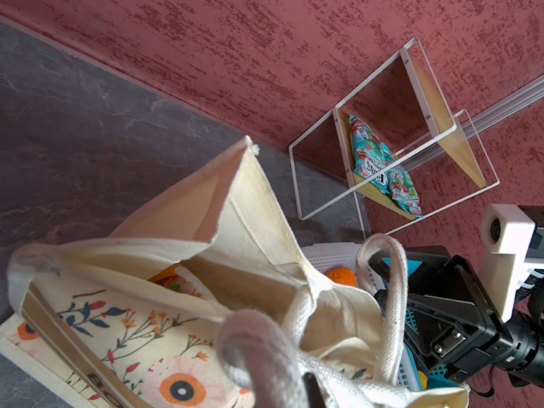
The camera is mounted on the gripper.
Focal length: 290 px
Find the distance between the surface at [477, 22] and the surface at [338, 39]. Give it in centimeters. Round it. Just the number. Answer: 27
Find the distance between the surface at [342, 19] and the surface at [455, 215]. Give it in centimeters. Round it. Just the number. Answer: 60
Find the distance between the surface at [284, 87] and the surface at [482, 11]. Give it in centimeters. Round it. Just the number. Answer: 38
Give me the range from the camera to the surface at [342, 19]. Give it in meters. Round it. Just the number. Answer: 0.51
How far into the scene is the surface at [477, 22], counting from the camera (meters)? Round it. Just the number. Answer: 0.55
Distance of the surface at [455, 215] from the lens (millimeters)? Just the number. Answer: 816
